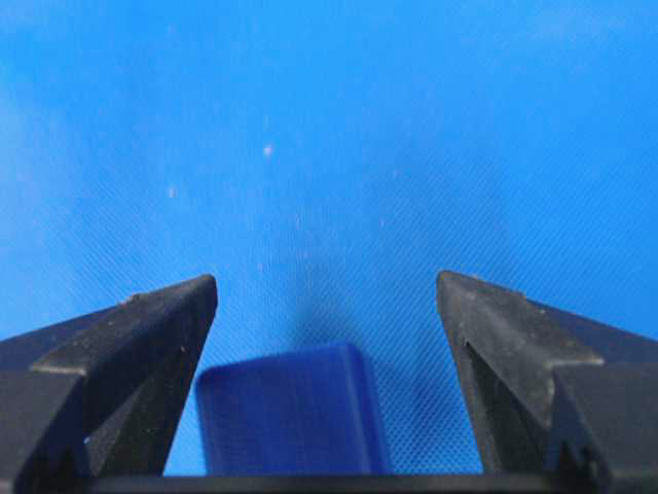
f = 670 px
blue block (x, y) ... 287,412
distance from camera to the spot at 472,66 ... 8 inches
the spot at 655,75 z distance from camera ... 8 inches
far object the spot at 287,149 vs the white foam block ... White foam block not found
